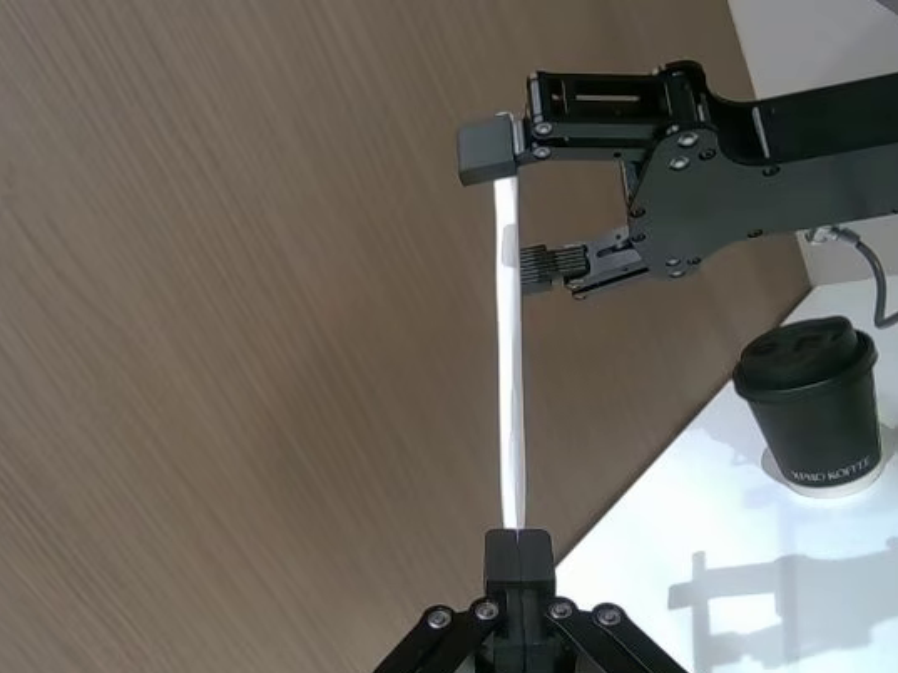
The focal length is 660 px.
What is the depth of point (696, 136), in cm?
18.6
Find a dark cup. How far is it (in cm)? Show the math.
Location: (803, 377)
Edges: (791, 325), (844, 484)
Apparent size = sqrt((844 - 791)**2 + (484 - 325)**2) = 168 px
Actual size ~ 11.1 cm
Distance from the camera = focal length * actual size / apparent size = 660 * 11.1 / 168 = 43.6 cm
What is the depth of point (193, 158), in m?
0.348
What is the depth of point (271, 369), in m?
0.376
